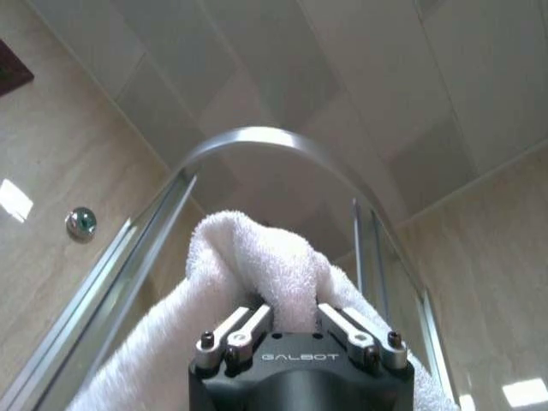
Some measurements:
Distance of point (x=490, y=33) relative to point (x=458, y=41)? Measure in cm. 10.0 cm
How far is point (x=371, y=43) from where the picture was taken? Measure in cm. 106.8 cm
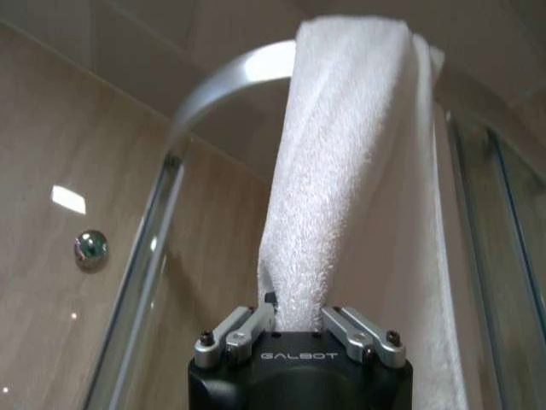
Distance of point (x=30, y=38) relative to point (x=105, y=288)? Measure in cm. 68.9 cm
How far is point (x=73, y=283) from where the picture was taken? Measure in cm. 78.7 cm
